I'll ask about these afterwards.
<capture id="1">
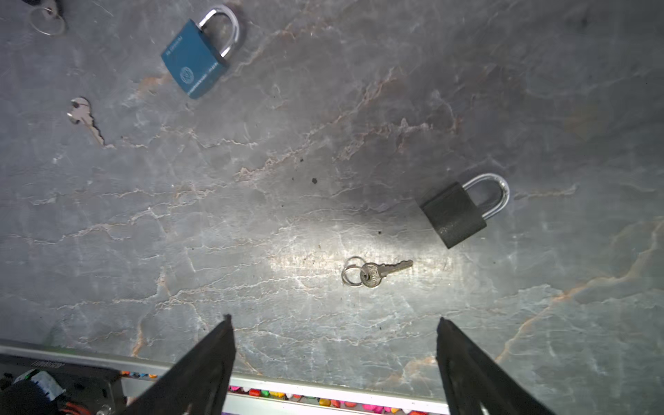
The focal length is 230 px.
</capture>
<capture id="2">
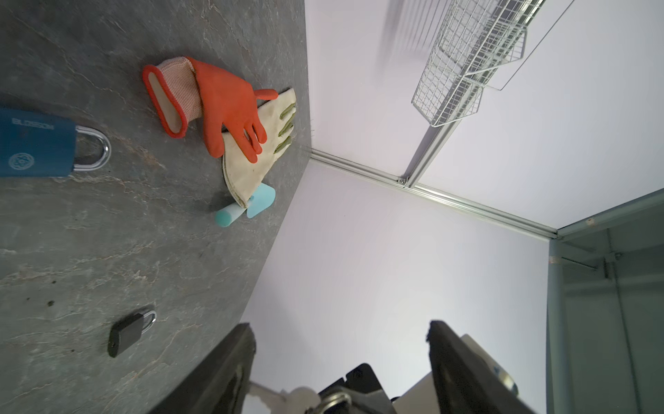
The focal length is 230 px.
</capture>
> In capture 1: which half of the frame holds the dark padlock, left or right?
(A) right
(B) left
(A)
